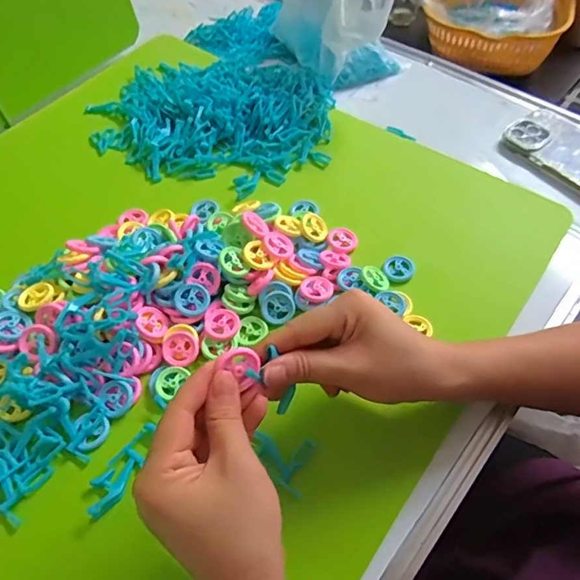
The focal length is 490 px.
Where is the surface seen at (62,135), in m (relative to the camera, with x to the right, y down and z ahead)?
(-0.254, -0.172, 0.592)

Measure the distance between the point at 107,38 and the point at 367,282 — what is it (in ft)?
1.65

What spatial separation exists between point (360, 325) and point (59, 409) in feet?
0.79

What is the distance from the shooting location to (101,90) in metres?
0.64

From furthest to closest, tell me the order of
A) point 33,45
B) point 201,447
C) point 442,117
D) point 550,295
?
point 33,45
point 442,117
point 550,295
point 201,447

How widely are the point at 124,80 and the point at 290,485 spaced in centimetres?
53.5

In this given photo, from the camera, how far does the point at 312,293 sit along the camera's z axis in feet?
1.43

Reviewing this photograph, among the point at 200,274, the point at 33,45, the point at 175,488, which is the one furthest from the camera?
the point at 33,45

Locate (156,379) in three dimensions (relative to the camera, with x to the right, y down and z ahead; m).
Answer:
(-0.107, 0.073, 0.407)

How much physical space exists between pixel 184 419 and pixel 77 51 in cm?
60.4

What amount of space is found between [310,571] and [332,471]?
6.9cm

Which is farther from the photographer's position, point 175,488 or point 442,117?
point 442,117

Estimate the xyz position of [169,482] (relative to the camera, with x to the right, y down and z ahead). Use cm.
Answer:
(-6.3, 10.2, 26.1)

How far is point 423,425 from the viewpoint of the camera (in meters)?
0.38

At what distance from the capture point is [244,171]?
0.55 metres

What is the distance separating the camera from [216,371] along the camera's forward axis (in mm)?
299

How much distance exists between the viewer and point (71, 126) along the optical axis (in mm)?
600

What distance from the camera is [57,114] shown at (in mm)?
614

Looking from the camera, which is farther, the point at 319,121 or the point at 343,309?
the point at 319,121

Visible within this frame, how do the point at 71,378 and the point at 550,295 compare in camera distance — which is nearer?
the point at 71,378

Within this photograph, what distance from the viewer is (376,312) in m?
0.32

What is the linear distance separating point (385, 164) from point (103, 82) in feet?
1.19

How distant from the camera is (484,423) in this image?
1.230 feet
